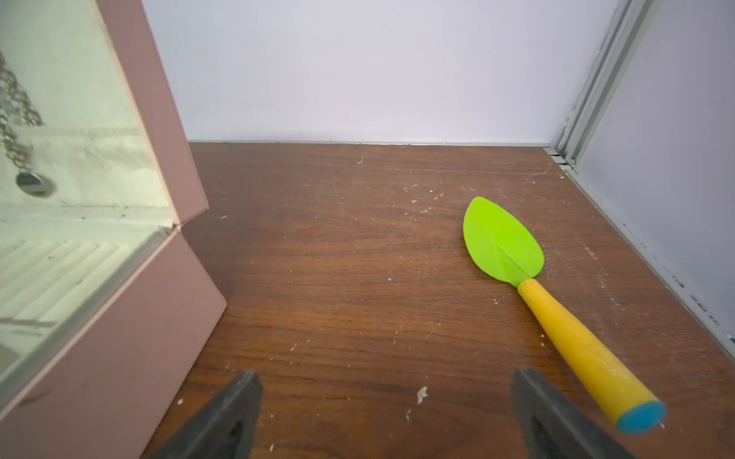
Q: Distance of the green trowel at (500, 243) from the lens, in m? Leave out the unit.
A: 0.265
Q: Distance of the box at (120, 338) from the lens, in m? Leave out the unit.
A: 0.141
Q: Distance of the surface at (522, 129) from the lens, in m? Leave out the unit.
A: 0.455
